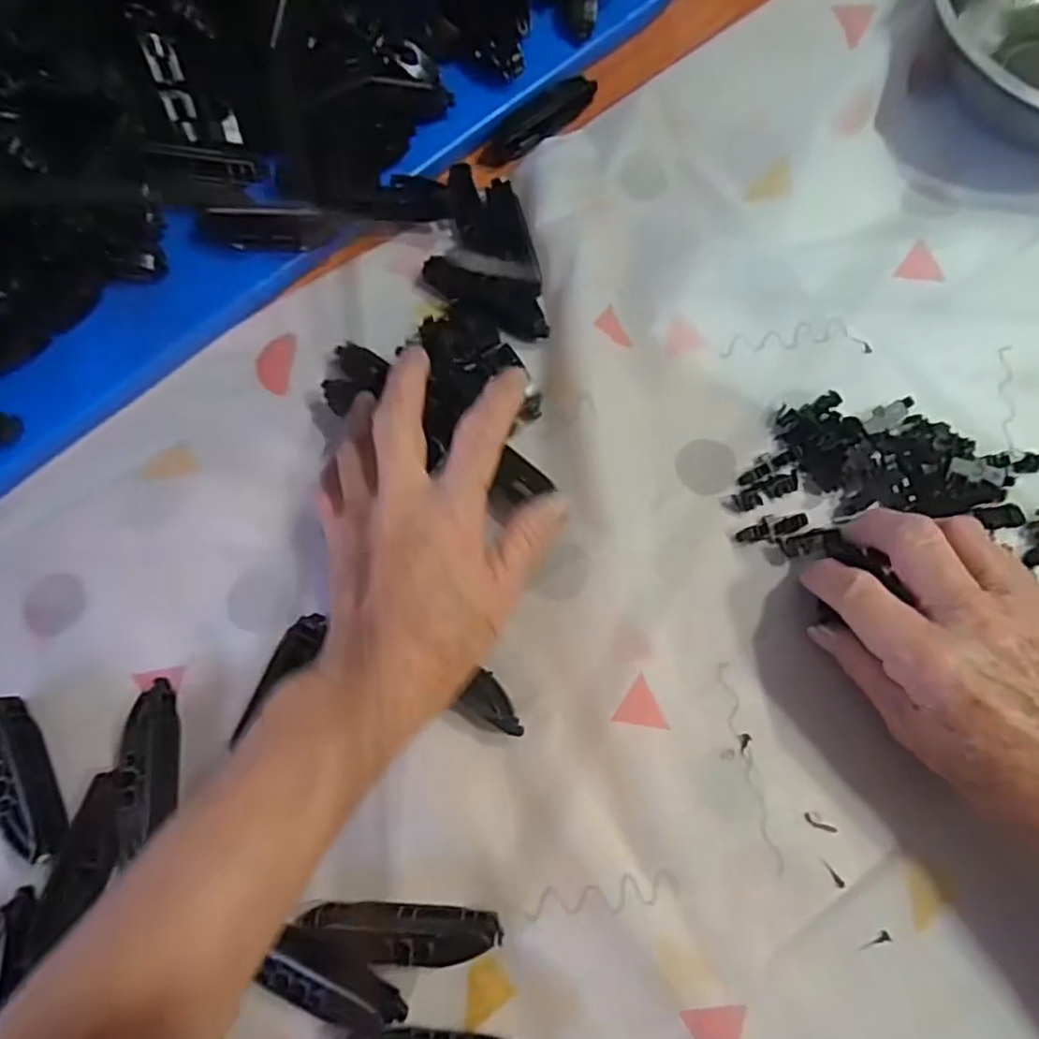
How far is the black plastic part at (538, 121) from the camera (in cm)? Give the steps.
Edge pixels: (479, 161), (595, 80)
Real size ≈ 8.8 cm
Size in pixels = √((595 − 479)² + (161 − 80)²) = 141 px
Focal length ≈ 680 px
Distance from the camera = focal length × real size / size in pixels = 680 × 8.8 / 141 = 42.4 cm
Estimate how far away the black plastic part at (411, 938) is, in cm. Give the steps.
Edge pixels: (294, 923), (503, 935)
Real size ≈ 8.9 cm
Size in pixels = √((503 − 294)² + (935 − 923)²) = 209 px
Distance from the camera = focal length × real size / size in pixels = 680 × 8.9 / 209 = 29.0 cm
